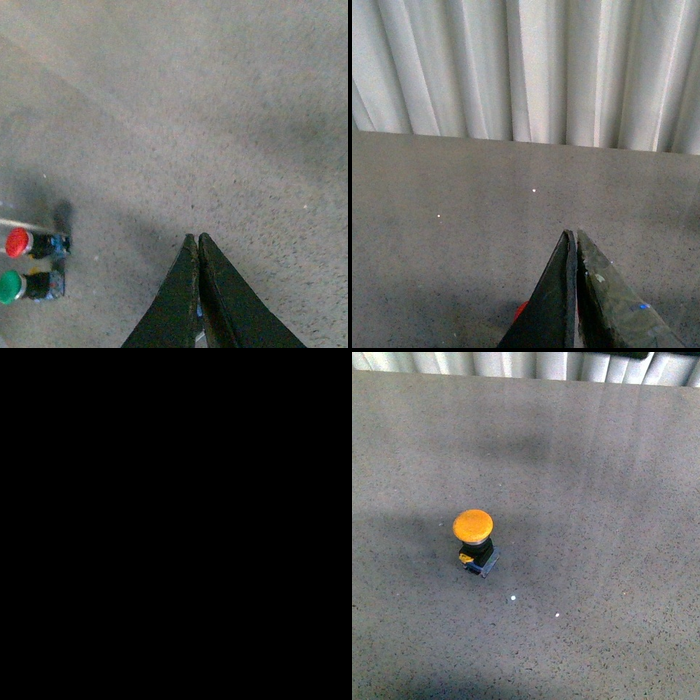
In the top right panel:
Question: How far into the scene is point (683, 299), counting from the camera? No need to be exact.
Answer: 13 inches.

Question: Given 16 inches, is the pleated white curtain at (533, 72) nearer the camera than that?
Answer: Nope.

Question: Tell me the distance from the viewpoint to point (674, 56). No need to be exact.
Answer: 21 inches.

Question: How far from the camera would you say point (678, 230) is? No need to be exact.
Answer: 17 inches.

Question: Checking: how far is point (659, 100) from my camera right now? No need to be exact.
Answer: 23 inches.

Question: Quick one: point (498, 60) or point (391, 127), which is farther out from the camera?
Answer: Point (391, 127).

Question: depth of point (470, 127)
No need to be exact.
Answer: 29 inches.

